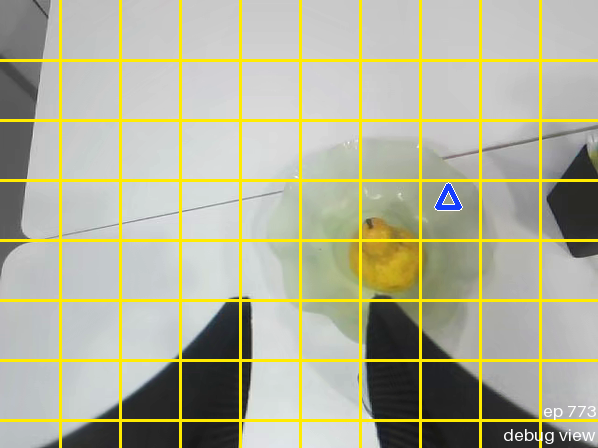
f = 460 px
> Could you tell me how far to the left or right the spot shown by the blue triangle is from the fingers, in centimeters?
right by 15.2 centimeters
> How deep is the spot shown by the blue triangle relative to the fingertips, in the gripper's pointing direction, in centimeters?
35.6 centimeters
